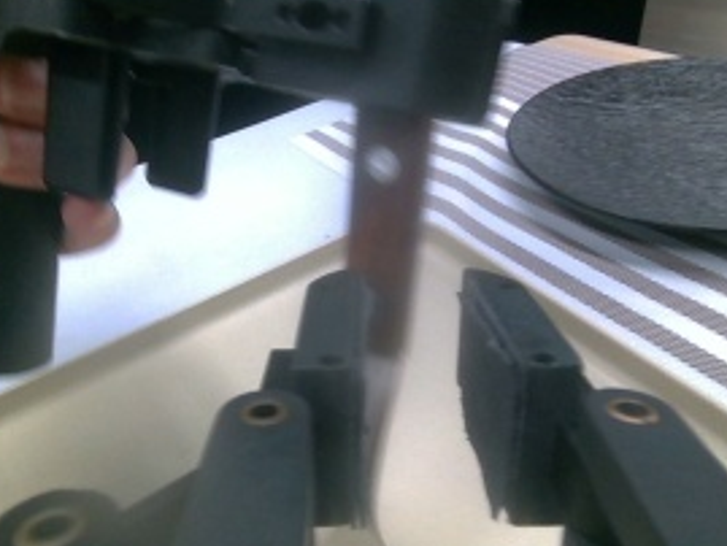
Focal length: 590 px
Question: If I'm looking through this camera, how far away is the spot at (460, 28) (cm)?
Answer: approx. 9.4 centimetres

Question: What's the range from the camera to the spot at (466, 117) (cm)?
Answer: approx. 10.0 centimetres

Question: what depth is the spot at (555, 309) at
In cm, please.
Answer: approx. 24.4 centimetres

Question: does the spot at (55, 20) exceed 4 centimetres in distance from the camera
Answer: yes

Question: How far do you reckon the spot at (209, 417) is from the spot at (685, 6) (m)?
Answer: approx. 1.600 metres

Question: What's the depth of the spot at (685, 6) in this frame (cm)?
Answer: approx. 141.2 centimetres

